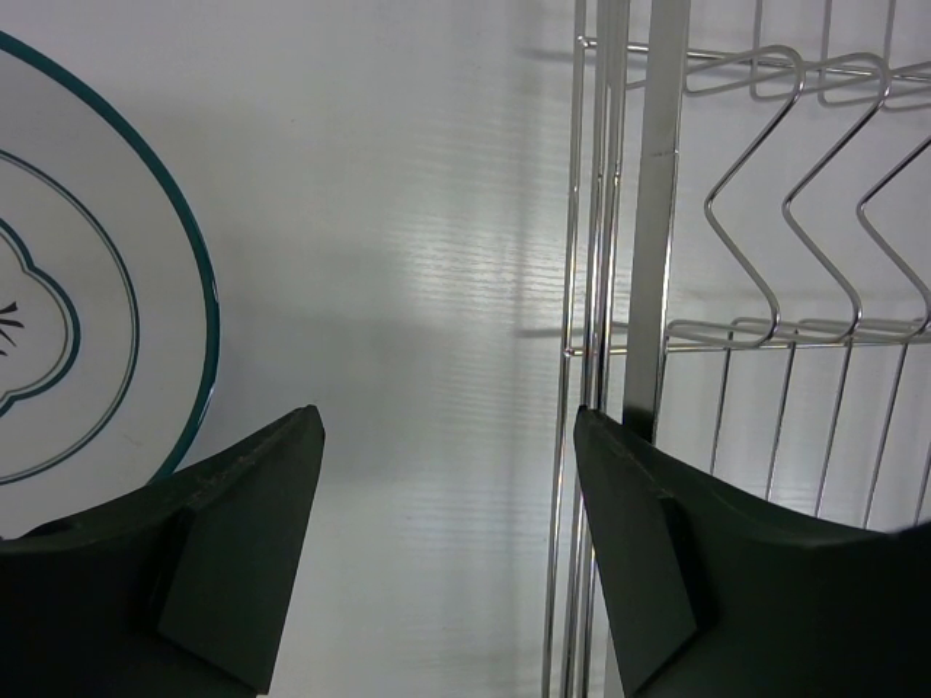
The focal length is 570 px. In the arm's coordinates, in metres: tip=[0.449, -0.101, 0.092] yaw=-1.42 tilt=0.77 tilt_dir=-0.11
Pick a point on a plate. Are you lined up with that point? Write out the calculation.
Plate: at (108, 294)
Spot straight below the gripper: (402, 370)
Offset right in the picture ≈ -0.103 m
Offset up in the picture ≈ 0.032 m
Picture right, in the arm's axes = (cos(yaw), sin(yaw)) = (cos(-1.42), sin(-1.42)) = (0.150, -0.989)
Picture up, in the arm's axes = (-sin(yaw), cos(yaw)) = (0.989, 0.150)
Move = offset right × picture right + offset up × picture up = -0.103 × (0.150, -0.989) + 0.032 × (0.989, 0.150) = (0.016, 0.107) m
Target = tip + move = (0.449, -0.101) + (0.016, 0.107) = (0.465, 0.006) m
Distance to move = √(0.016² + 0.107²) = 0.108 m
Lined up (within 0.02 m)? 0.108 ≥ 0.02, so no
